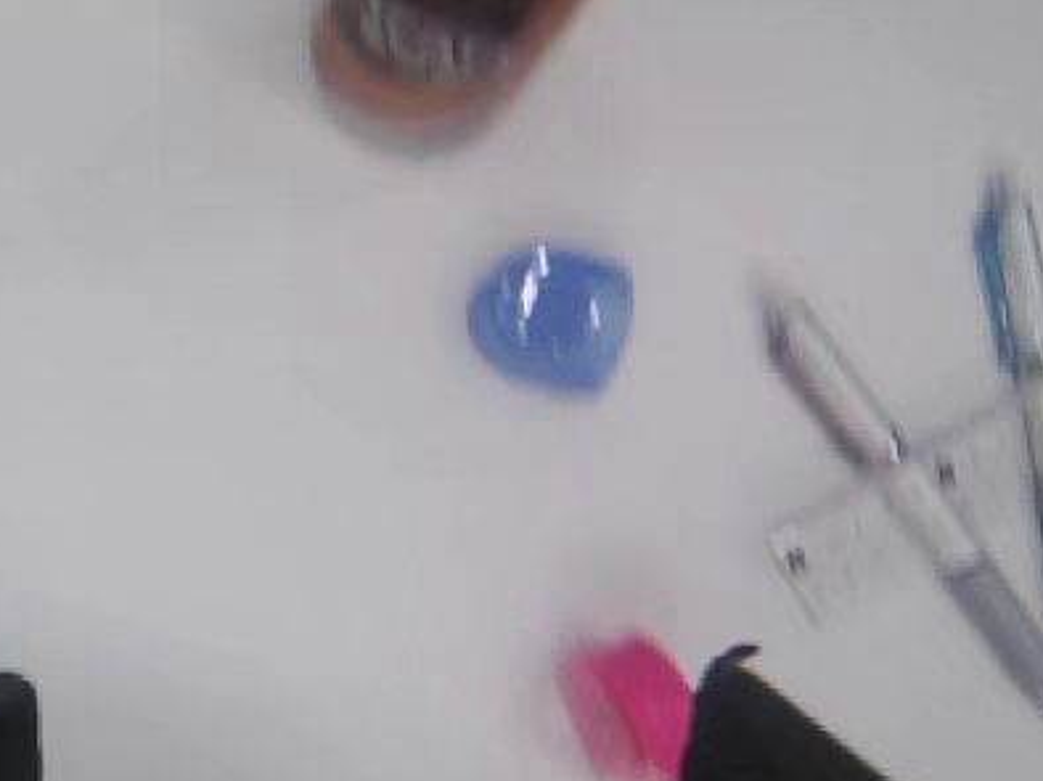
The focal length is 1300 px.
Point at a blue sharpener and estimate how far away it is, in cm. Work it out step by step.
Location: (551, 319)
Opposite edges: (472, 294), (627, 338)
Apparent size = sqrt((627 - 472)^2 + (338 - 294)^2) = 161 px
Physical size ≈ 4.1 cm
Depth = focal length * physical size / apparent size = 1300 * 4.1 / 161 = 33.1 cm
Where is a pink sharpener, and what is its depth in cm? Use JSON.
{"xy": [623, 710], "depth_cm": 29.0}
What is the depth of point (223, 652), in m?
0.31
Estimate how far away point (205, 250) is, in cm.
33.1
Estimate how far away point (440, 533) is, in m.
0.33
